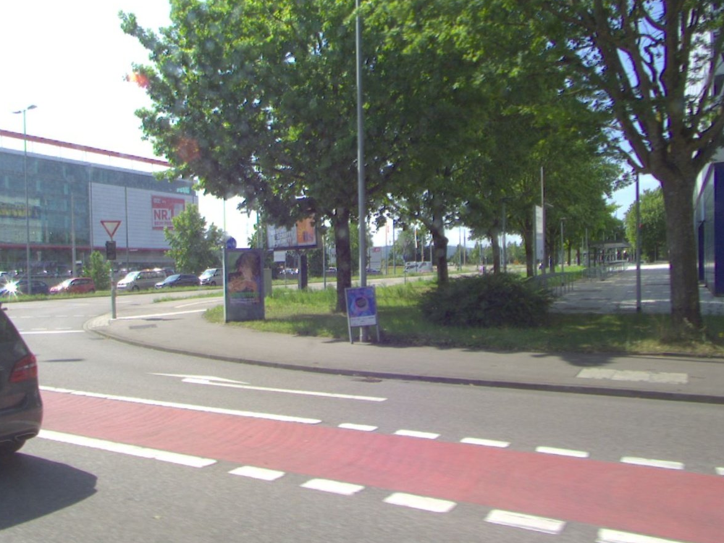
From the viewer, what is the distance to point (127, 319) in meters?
22.6

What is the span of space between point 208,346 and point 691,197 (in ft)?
34.4

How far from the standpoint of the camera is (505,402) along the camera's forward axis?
8570 millimetres

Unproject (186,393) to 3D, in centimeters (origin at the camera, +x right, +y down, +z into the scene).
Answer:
(-262, 175, 876)

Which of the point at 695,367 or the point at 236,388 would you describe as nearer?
the point at 236,388

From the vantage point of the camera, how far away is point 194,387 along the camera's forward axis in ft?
31.0

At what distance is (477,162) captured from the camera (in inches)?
1293

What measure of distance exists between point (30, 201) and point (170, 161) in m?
21.6

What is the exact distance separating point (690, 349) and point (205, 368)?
8.91m

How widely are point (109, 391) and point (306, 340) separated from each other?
673 cm

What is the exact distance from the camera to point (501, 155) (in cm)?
3255

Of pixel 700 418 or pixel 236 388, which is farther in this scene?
pixel 236 388

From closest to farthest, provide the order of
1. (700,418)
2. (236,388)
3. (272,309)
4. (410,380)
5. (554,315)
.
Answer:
(700,418)
(236,388)
(410,380)
(554,315)
(272,309)

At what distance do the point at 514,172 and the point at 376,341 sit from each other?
2010cm

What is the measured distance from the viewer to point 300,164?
18.6 m

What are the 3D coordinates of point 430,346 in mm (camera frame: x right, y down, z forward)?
(1476, 1604, 13669)

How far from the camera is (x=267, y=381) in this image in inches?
397

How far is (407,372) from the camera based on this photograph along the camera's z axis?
10562 mm

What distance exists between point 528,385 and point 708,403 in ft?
7.44

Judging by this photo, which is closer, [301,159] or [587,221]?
[301,159]

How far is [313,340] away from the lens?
15.1 metres

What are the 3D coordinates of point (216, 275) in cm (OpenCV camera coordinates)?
(-1481, 43, 6041)

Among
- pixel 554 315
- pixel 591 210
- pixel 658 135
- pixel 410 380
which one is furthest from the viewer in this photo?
pixel 591 210
